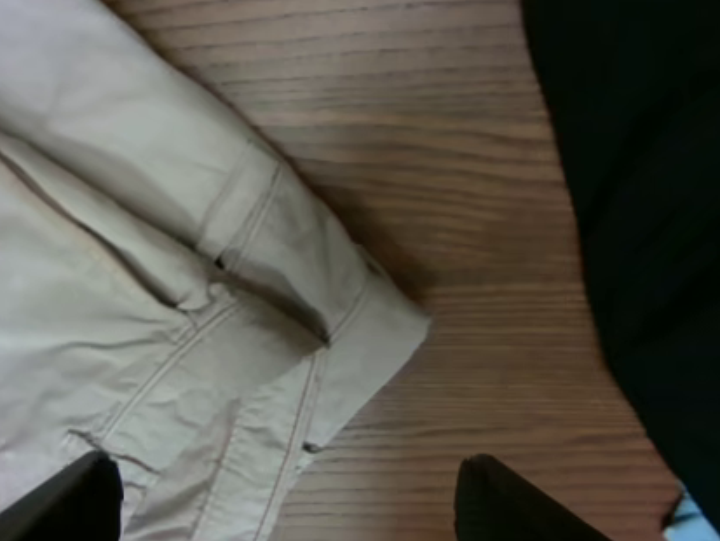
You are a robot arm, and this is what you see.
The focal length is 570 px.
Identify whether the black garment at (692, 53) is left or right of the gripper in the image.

Right.

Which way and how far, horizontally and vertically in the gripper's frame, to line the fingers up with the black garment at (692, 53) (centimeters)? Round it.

Right 16 centimeters and up 6 centimeters.

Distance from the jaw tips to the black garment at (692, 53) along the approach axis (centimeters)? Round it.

17 centimeters.

